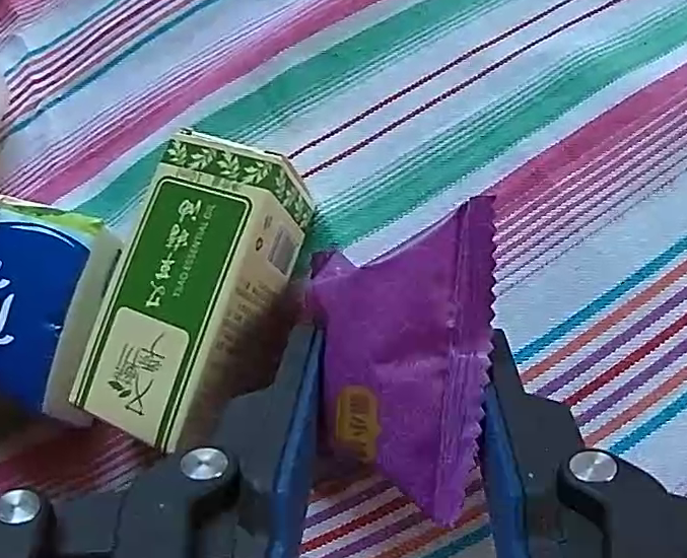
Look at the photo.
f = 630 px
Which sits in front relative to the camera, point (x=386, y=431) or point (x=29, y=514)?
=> Point (x=29, y=514).
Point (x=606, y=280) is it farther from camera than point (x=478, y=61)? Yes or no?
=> No.
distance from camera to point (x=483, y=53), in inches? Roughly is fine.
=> 7 inches.
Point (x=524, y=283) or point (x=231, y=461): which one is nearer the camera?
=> Point (x=231, y=461).
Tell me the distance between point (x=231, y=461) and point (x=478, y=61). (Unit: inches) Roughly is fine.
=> 5 inches.
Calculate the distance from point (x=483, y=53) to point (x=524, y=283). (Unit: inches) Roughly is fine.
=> 3 inches.
